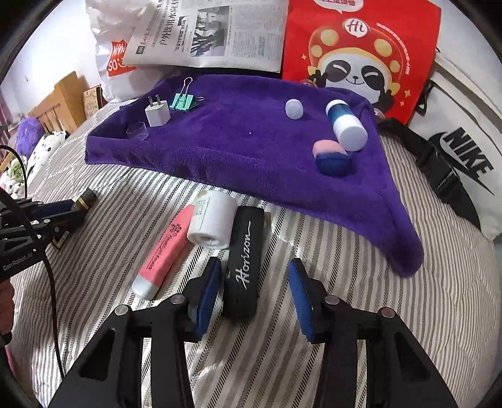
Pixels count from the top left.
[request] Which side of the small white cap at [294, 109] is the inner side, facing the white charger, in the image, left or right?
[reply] left
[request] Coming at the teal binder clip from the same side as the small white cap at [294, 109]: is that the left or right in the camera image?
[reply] right
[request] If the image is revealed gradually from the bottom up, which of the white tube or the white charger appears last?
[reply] the white charger
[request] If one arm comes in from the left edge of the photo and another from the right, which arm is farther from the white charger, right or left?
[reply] right
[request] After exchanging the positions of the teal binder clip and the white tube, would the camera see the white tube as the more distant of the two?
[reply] yes
